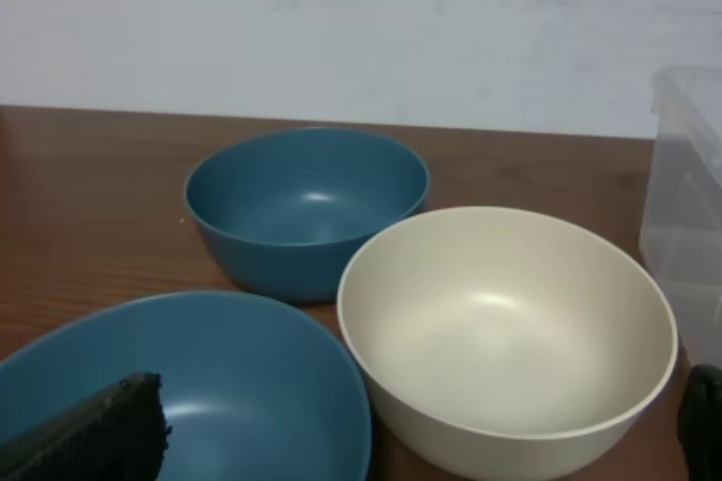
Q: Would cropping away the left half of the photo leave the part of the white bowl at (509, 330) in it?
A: yes
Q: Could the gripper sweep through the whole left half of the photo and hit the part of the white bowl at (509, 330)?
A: no
